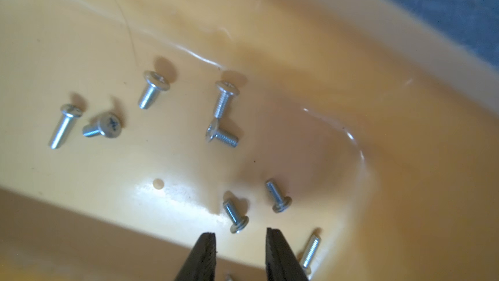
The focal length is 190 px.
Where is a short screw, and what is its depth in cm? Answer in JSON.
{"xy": [282, 201], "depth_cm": 10.7}
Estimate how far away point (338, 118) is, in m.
0.10
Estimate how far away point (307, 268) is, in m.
0.12
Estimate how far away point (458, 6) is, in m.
0.09
